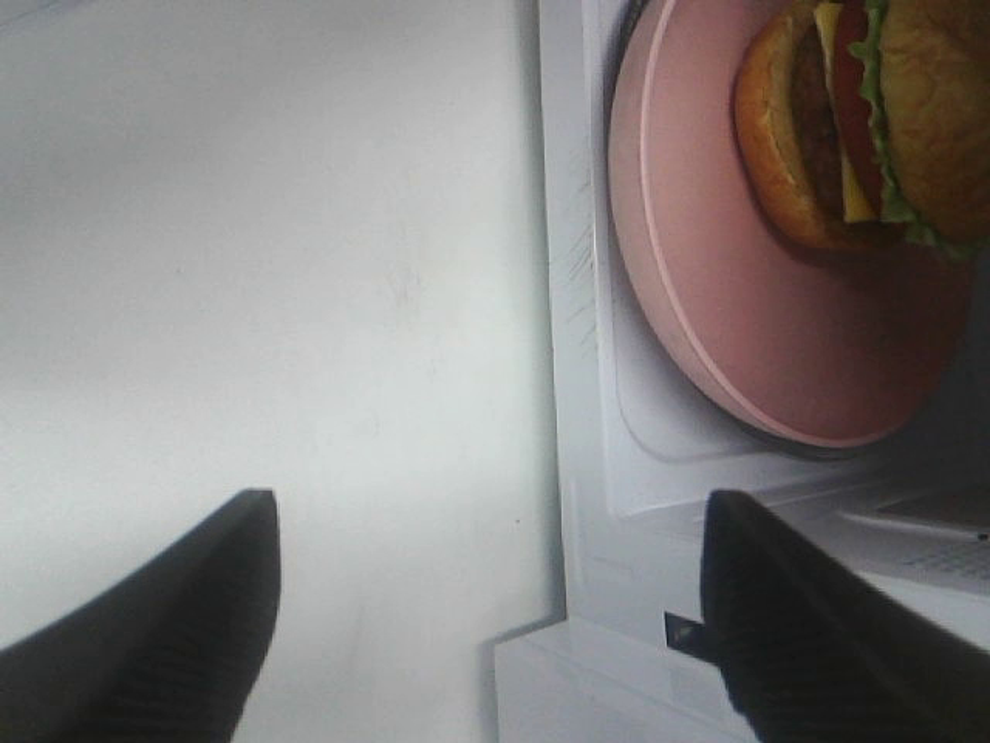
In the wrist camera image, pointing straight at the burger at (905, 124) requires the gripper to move up.
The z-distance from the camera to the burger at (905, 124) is 0.257m.
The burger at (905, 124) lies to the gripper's right.
